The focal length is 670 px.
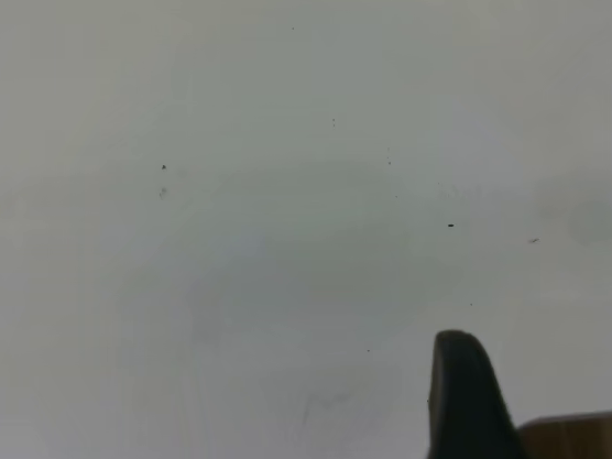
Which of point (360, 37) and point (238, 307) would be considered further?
point (360, 37)

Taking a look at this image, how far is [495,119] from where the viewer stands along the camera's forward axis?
0.506 m

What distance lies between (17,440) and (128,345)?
8.4cm

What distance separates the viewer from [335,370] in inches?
16.82

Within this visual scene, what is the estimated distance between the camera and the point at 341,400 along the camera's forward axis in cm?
41.9

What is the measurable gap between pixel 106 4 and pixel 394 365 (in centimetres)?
38.3

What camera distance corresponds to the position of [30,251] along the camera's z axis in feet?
1.553

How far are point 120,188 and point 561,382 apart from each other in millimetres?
327

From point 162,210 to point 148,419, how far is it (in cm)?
14.6

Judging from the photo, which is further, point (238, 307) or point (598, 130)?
point (598, 130)

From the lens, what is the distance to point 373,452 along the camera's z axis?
1.327 ft

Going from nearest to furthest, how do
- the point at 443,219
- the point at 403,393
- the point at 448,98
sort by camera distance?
the point at 403,393 < the point at 443,219 < the point at 448,98

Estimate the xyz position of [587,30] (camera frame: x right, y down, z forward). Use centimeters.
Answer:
(22.6, -16.0, 54.1)

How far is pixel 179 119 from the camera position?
0.518 m

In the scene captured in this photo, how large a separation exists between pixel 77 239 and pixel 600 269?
35.7 centimetres

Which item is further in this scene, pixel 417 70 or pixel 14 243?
pixel 417 70

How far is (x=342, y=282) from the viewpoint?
45.3 cm

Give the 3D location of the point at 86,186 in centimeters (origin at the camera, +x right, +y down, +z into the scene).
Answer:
(-15.9, -3.1, 49.5)

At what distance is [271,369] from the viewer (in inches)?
16.89

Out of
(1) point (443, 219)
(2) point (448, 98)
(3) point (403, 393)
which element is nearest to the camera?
(3) point (403, 393)

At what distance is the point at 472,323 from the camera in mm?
437

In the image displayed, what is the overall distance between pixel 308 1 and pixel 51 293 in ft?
1.017

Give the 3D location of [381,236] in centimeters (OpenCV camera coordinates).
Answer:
(5.2, 0.5, 46.7)
